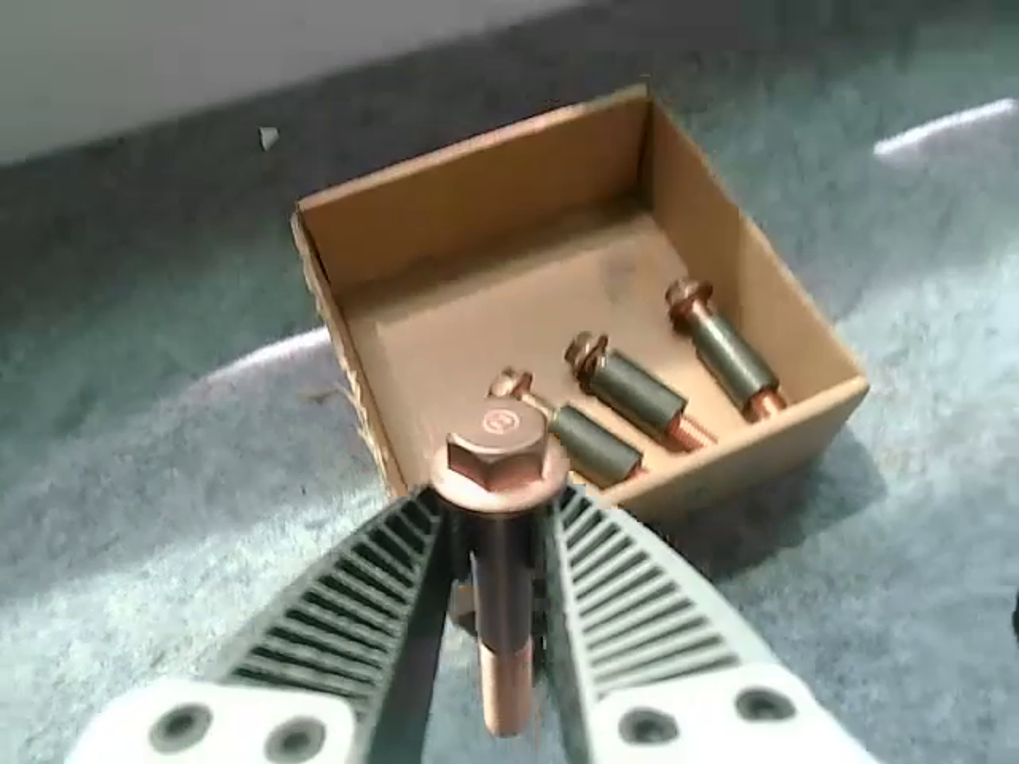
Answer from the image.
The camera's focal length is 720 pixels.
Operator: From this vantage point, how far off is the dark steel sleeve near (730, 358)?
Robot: 275 millimeters
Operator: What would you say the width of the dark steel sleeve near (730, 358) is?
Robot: 17 millimeters
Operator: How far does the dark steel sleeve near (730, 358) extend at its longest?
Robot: 36 millimeters
